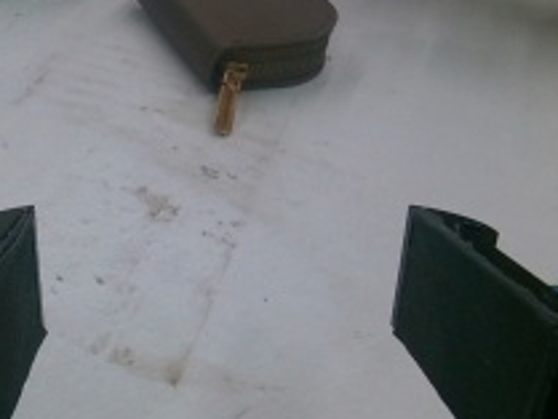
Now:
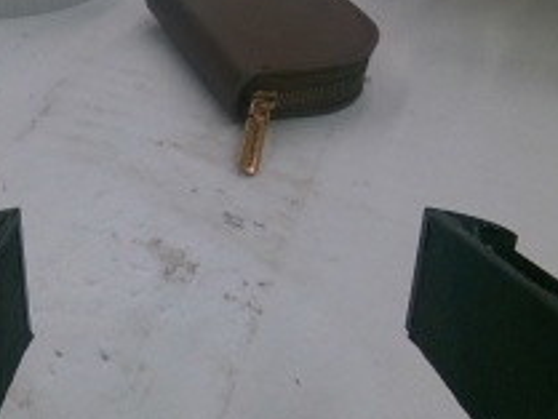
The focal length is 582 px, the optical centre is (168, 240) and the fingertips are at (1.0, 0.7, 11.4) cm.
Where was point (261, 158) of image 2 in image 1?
[233, 122]
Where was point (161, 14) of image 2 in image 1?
out of view
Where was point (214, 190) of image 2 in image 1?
[193, 148]
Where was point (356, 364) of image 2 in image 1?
[315, 287]
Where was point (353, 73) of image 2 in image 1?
[315, 49]
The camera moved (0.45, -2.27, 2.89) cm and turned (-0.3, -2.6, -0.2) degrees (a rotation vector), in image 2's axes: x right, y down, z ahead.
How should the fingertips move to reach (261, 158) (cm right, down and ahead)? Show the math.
Same point in image 1: (233, 122)
Lens distortion: small
Without the rotation = (233, 122) rotated by (0.3, 2.6, 0.2) degrees = (260, 118)
Disparity in y = 118 - 158 = -40 px
Pixels from centre = 118 - 240 = -122 px
Depth = (focal length · move down - pixels from centre · move ahead) / disparity = (582 · (-2.27) - (-122) · 2.89) / (-40) = (-1321.14 - (-352.58)) / (-40) = -968.56 / (-40) = 24.2 cm
Right of the camera = (x - centre x) · depth / focal length = (261 - 168) · 24.2 / 582 = 3.9 cm
Down from the camera = (y - centre y) · depth / focal length = (158 - 240) · 24.2 / 582 = -3.4 cm
Offset = (right, down, depth) - fingertips = (3.9, -3.4, 24.2) - (1.0, 0.7, 11.4) = (2.9, -4.1, 12.8) cm
Between the fingers? no
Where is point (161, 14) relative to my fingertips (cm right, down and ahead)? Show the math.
Same point in image 1: out of view, so can't triangulate
Depth by eye ≈ 28.6 cm
Right of the camera = (x - centre x) · depth / focal length = (161 - 168) · 28.6 / 582 = -0.3 cm
Down from the camera = (y - centre y) · depth / focal length = (14 - 240) · 28.6 / 582 = -11.1 cm
Offset = (right, down, depth) - fingertips = (-0.3, -11.1, 28.6) - (1.0, 0.7, 11.4) = (-1.3, -11.8, 17.2) cm
Between the fingers? no
